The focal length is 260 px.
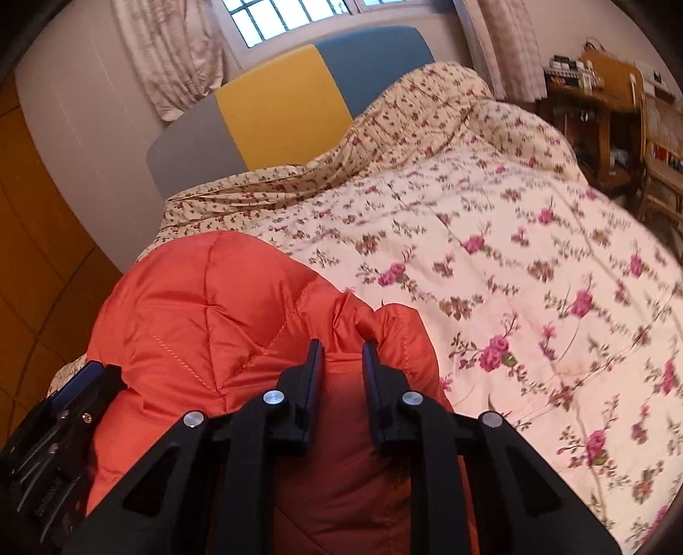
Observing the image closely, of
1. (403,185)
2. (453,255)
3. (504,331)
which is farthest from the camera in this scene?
(403,185)

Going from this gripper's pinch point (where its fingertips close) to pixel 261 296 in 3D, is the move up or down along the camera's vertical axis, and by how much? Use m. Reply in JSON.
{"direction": "up", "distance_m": 0.031}

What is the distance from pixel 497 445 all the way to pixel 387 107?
89.0 centimetres

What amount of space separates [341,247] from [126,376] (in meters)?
0.254

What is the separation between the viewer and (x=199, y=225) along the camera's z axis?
0.839m

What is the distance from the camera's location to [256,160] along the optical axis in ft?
2.519

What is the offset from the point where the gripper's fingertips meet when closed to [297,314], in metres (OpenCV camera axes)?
(-0.021, -0.022, -0.003)

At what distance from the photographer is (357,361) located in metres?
0.112

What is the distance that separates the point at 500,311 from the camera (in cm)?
18.1

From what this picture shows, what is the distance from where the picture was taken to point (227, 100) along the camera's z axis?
0.671 meters

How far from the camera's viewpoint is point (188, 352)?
0.314ft

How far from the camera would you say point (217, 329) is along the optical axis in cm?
10.6

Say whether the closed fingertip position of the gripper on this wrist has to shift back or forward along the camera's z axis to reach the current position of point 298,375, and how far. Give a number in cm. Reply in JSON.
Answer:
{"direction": "back", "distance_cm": 4.1}

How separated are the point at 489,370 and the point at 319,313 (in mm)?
127

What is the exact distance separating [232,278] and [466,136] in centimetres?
81.8

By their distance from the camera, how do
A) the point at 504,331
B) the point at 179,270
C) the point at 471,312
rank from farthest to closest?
the point at 471,312
the point at 504,331
the point at 179,270

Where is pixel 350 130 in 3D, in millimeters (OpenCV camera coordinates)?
(34, -476, 705)

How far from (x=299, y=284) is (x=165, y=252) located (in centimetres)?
8.5

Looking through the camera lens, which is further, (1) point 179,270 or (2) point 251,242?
(2) point 251,242

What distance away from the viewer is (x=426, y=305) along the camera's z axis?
0.696 feet

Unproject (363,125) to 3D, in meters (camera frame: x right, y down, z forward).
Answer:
(0.073, -0.493, 0.701)

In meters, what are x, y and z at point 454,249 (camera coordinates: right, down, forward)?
(0.114, -0.036, 0.240)

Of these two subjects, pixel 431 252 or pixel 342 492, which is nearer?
pixel 342 492

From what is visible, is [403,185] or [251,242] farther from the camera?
[403,185]

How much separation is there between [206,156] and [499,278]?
36.70 inches

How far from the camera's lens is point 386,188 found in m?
0.487

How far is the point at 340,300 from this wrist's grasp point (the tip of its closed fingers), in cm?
2.9
